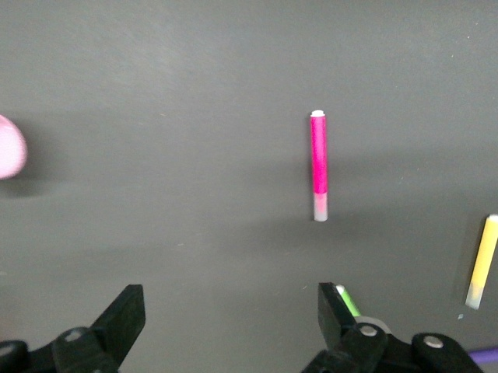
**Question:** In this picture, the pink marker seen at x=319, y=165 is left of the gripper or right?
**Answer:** Right

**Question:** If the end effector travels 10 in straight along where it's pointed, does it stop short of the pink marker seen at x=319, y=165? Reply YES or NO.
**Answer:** NO

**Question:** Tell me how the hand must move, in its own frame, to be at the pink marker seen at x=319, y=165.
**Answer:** Right by 3.5 in; up by 2.9 in; forward by 7.7 in

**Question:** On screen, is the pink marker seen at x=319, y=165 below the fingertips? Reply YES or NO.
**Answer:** NO

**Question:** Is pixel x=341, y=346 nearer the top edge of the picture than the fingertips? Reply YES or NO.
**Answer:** NO

